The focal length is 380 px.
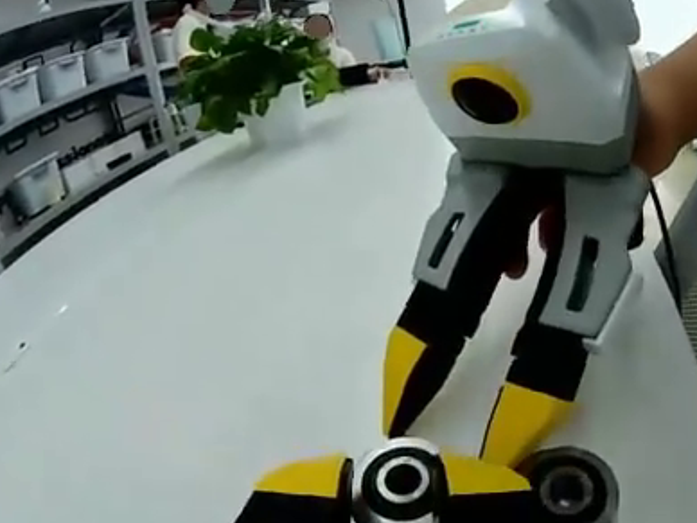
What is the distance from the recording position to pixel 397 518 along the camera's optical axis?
0.358 feet

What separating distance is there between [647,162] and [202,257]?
382 mm

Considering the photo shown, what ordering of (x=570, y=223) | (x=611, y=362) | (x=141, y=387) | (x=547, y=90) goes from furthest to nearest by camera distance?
(x=141, y=387)
(x=611, y=362)
(x=570, y=223)
(x=547, y=90)

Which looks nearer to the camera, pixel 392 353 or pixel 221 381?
pixel 392 353

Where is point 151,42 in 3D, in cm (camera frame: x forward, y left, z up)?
(189.6, 131.0, 138.9)

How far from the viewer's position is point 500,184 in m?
0.147

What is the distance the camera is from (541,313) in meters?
0.117

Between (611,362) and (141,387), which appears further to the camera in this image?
(141,387)

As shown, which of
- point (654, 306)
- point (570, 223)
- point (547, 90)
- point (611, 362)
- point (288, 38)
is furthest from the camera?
point (288, 38)

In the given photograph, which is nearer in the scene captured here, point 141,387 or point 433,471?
point 433,471

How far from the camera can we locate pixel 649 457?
107 millimetres

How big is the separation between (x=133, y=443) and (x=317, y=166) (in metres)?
0.467

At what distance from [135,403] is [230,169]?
57.4 centimetres

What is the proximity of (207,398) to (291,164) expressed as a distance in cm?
48.2

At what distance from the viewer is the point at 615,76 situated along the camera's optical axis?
0.090m

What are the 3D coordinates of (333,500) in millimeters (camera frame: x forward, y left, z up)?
(79, 6, -57)

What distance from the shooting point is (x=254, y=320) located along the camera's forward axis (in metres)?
0.261

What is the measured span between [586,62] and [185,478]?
240 mm

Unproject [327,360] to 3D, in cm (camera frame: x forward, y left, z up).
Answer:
(21.2, 1.3, -5.6)

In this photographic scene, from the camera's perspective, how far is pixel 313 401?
0.188 meters

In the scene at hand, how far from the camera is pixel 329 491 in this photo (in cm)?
8.4

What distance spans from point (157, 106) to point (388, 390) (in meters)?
2.545

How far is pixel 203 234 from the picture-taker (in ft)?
1.427
